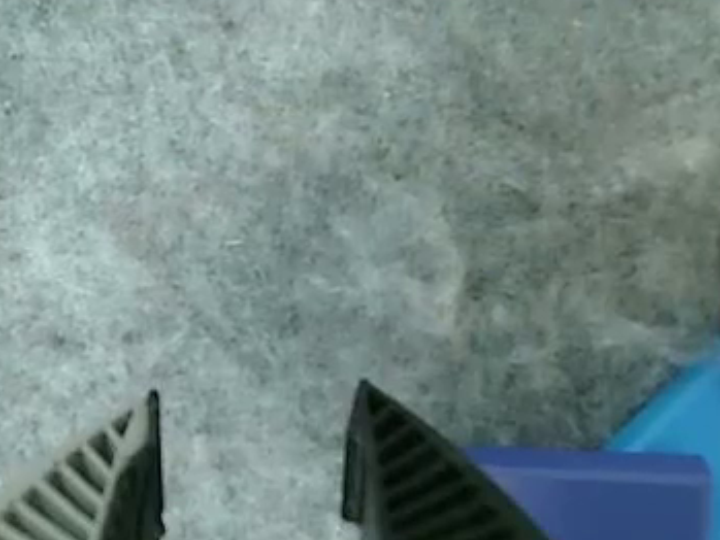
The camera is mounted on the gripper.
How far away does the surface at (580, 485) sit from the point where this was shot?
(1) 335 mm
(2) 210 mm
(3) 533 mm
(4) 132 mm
(4) 132 mm
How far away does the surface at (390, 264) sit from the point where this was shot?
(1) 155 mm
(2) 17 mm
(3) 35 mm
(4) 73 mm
(1) 155 mm
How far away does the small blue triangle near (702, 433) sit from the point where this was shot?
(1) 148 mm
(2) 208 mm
(1) 148 mm
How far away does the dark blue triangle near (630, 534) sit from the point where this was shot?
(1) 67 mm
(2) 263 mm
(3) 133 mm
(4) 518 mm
(3) 133 mm
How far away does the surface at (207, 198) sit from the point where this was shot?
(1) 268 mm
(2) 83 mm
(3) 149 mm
(3) 149 mm
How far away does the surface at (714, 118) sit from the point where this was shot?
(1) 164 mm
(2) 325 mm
(1) 164 mm
